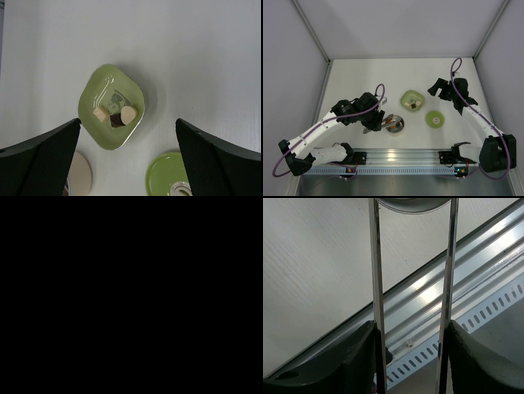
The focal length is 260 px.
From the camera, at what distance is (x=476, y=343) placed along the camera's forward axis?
4.13 inches

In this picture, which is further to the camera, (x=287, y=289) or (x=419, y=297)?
(x=419, y=297)

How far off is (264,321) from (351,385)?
0.279 metres

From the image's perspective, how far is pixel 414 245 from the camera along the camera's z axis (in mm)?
317

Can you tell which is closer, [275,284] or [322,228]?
[322,228]

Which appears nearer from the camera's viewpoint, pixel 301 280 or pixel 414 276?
pixel 301 280

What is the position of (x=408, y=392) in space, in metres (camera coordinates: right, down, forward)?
(0.026, 0.162, 0.429)

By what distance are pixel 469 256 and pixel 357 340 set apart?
263mm

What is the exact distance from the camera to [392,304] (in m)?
0.349

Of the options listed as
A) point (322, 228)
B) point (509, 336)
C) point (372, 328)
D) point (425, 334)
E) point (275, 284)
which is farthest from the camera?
point (509, 336)

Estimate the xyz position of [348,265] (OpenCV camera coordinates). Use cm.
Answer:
(-5.4, -3.7, 31.5)

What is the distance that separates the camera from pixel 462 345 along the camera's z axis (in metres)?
0.102

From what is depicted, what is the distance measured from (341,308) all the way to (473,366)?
275 millimetres

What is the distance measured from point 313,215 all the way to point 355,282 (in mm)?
92

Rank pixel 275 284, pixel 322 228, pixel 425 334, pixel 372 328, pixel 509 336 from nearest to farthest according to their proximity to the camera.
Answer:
pixel 372 328
pixel 322 228
pixel 275 284
pixel 425 334
pixel 509 336

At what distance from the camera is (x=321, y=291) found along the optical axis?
32.5 centimetres

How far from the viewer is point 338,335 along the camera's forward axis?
35.7 centimetres

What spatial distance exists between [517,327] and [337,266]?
0.298 metres

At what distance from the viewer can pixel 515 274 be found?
1.179 ft

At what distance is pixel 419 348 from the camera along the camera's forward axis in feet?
1.272

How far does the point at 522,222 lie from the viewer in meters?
0.327

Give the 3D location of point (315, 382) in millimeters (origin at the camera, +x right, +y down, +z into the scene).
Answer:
(-19, 21, 63)

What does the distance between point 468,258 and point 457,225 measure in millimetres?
51
